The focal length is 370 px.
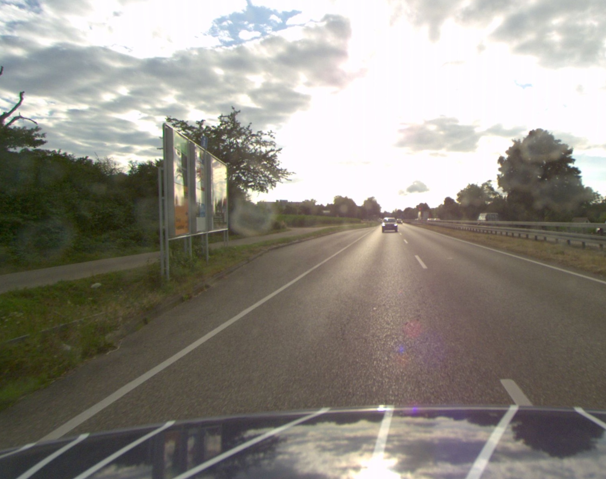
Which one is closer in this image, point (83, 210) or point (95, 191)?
point (83, 210)

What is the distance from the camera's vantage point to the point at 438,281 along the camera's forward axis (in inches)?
351

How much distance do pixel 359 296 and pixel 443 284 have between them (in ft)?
7.34

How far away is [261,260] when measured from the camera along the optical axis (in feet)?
52.3

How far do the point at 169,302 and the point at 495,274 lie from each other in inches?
313

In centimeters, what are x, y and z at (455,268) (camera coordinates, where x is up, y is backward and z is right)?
(-95, -1098, 492)

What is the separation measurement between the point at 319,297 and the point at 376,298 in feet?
4.13

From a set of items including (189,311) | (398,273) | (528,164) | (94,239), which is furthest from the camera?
(528,164)

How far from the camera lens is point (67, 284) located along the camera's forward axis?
36.2 ft

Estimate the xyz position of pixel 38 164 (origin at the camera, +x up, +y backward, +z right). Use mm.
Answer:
(3533, -20391, -11738)

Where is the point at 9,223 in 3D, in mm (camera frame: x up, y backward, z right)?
(598, -14954, -9339)

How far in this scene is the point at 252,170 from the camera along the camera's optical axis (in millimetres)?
33169

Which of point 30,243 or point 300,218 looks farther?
point 300,218

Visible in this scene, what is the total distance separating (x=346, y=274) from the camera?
438 inches

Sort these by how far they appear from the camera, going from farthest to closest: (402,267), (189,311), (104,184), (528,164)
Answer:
(528,164)
(104,184)
(402,267)
(189,311)

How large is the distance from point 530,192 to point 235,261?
135 ft

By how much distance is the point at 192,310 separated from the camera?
7.73m

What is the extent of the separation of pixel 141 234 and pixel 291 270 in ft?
35.4

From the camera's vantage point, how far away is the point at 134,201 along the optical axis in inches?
1062

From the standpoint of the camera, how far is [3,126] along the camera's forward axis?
59.9 ft

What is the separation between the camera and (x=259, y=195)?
36.5 meters

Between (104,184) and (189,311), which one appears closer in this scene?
(189,311)

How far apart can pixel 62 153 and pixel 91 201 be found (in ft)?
8.06
